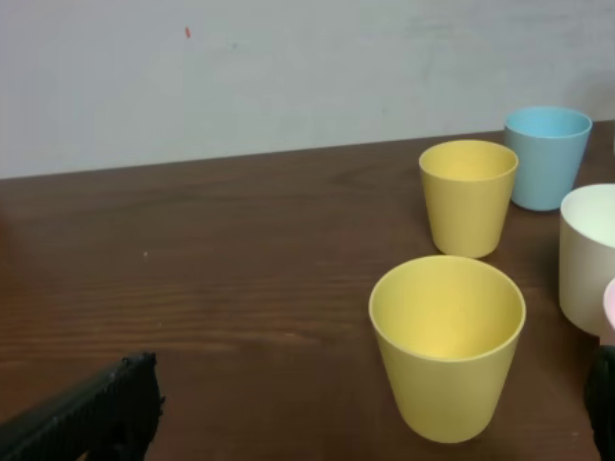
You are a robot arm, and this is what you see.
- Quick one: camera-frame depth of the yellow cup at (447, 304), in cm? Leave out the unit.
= 26.7
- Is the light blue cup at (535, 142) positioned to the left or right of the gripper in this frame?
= right
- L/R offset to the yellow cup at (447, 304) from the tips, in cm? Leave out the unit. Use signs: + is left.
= -5.1
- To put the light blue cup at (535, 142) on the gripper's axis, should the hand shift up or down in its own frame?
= down
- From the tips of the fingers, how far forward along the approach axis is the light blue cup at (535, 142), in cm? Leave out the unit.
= 30.0
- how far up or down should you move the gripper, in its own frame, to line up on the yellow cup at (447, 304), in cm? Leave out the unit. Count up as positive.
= -9.4
